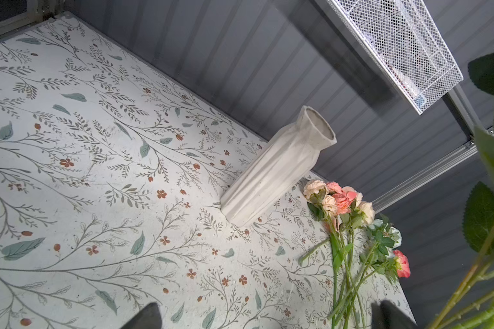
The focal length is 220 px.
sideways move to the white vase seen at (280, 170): right by 23mm
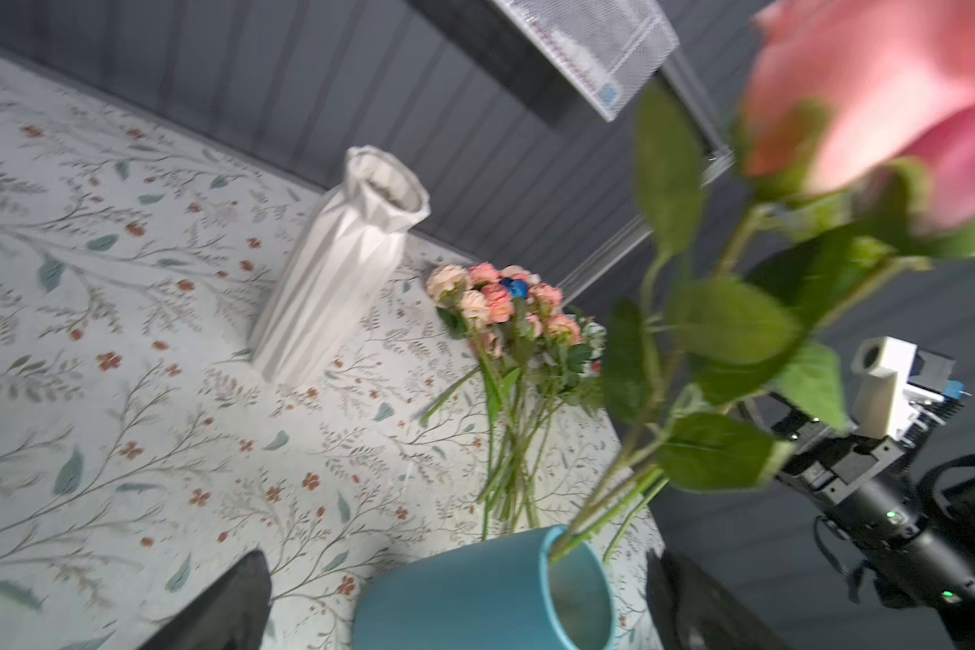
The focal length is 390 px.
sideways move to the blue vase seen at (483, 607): right by 16mm
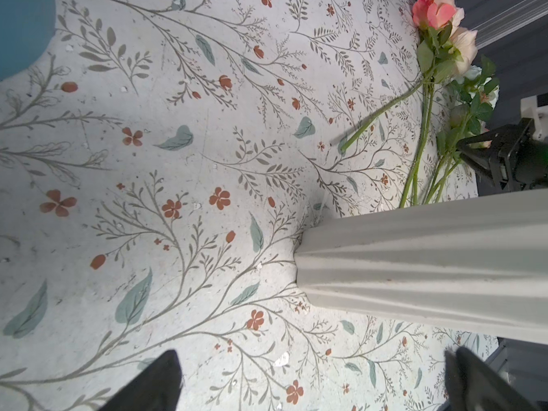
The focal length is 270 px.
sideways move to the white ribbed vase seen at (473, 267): right by 86mm
